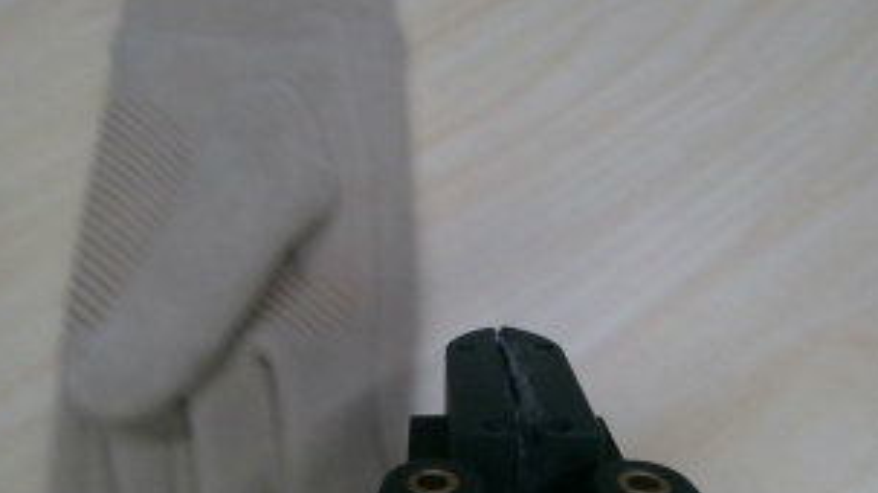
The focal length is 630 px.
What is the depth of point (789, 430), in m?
0.145
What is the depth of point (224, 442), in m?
0.140
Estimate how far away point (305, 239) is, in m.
0.171
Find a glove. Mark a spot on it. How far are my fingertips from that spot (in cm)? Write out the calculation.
Where the fingertips would meet: at (497, 384), depth ~ 11.4 cm
Glove: at (233, 424), depth ~ 14.3 cm
Forward = object depth - fingertip depth = 14.3 - 11.4 = 2.9 cm
Right of the fingertips ~ -5.8 cm
Down from the fingertips ~ 1.1 cm
Straight-line distance = sqrt(forward**2 + right**2 + down**2) = sqrt(2.9**2 + (-5.8)**2 + 1.1**2) = 6.6 cm
